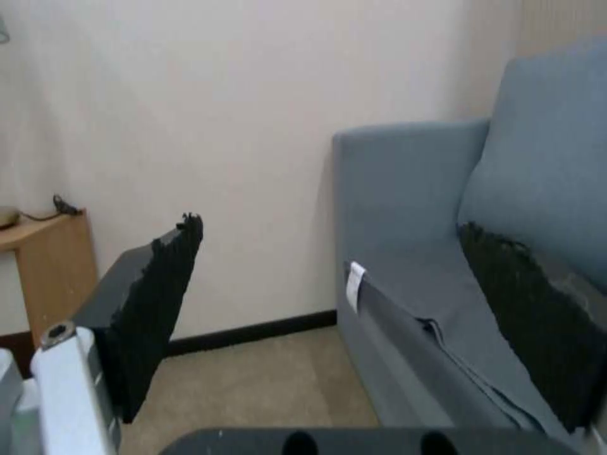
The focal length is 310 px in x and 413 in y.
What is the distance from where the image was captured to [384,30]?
3.618 ft

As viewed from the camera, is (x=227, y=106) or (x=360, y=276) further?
(x=227, y=106)

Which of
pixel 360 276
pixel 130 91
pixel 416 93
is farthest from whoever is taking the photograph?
pixel 416 93

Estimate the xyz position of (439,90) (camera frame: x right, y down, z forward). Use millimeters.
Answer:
(517, -398, 1178)

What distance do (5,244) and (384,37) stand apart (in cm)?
117.1

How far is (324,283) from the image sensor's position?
1.207m

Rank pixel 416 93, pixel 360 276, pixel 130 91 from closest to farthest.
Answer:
pixel 360 276, pixel 130 91, pixel 416 93

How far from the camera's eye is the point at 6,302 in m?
0.683

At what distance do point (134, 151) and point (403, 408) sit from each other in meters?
0.963

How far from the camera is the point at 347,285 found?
2.881 ft

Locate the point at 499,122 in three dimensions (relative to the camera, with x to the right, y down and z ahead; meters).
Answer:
(0.601, -0.244, 0.942)

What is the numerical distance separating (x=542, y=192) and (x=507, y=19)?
73.4cm

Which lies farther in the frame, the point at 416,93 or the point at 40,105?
the point at 416,93

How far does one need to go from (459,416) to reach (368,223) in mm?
609

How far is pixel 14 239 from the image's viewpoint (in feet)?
2.223

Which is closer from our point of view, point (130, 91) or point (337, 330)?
point (130, 91)

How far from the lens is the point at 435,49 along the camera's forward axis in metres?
1.150

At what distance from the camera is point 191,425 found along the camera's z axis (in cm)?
84.9

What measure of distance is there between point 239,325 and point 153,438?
40.5cm

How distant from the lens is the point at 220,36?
3.286ft

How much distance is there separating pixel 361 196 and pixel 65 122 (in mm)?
949

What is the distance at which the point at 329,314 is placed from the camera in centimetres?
122.6

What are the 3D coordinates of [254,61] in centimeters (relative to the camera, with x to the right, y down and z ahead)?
(-16.8, -42.1, 103.4)
